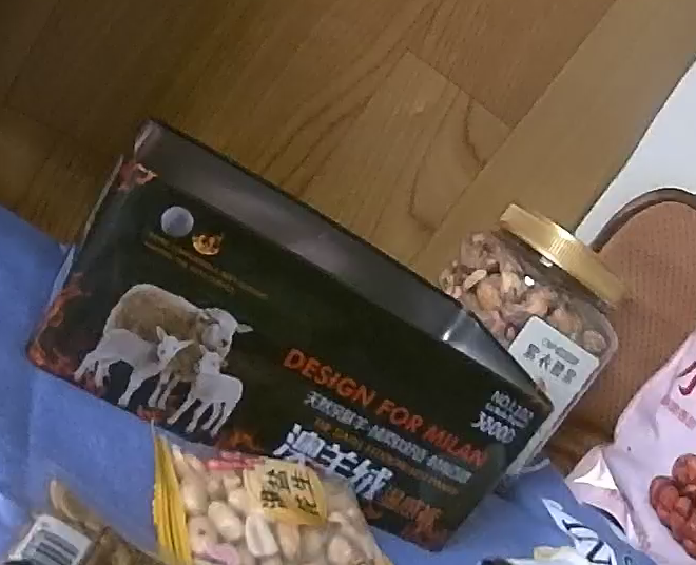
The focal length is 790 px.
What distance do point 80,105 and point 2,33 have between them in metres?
0.059

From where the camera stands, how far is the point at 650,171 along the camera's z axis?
1.723 feet

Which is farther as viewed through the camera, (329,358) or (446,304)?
(446,304)

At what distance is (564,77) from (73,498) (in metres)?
0.390

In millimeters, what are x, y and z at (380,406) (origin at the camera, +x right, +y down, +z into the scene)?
(13, 48, 303)

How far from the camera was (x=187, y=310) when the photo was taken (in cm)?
27.4

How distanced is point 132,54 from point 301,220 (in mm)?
128

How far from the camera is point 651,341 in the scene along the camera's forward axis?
0.556m

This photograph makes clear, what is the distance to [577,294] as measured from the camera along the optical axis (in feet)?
1.430

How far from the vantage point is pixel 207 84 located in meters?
0.418

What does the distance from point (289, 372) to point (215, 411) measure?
3.2cm

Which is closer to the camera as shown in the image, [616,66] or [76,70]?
[76,70]

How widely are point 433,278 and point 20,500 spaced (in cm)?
35.9

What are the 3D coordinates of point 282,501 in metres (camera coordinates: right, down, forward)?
(-0.021, 0.071, 0.250)

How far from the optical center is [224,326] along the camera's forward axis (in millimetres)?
279

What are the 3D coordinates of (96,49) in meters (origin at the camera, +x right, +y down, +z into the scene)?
(-0.129, -0.127, 0.390)

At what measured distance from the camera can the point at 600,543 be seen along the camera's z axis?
0.451 m

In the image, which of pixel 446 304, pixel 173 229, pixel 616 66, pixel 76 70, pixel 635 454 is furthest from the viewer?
pixel 635 454

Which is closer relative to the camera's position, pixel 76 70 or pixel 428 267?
pixel 76 70

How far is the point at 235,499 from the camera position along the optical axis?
0.243 metres

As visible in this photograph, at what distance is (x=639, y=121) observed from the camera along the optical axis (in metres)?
0.502

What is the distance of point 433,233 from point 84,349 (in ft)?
0.913

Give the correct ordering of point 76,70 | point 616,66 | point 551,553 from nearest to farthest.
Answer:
point 551,553, point 76,70, point 616,66
